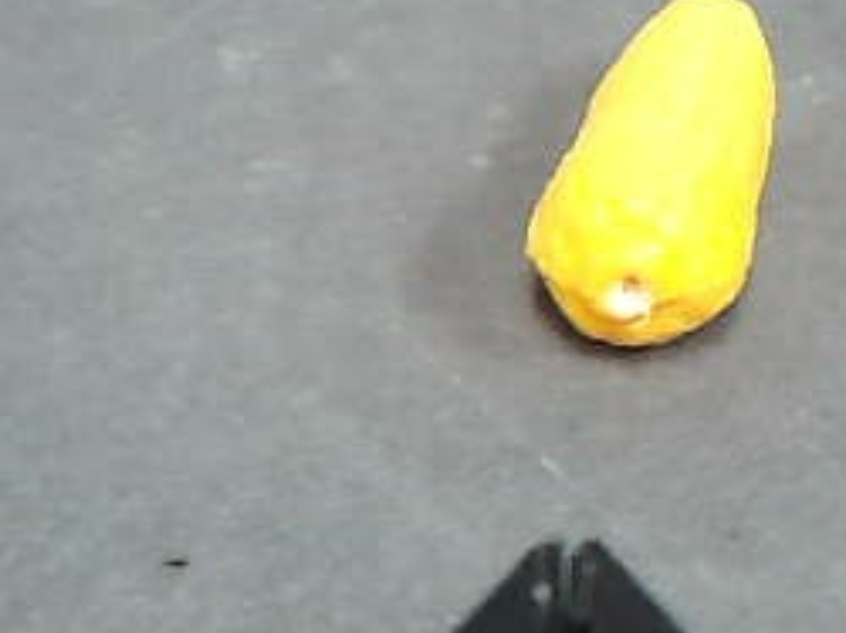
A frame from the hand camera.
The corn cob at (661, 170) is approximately 4.3 centimetres in width.
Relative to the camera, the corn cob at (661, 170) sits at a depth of 30.7 centimetres.
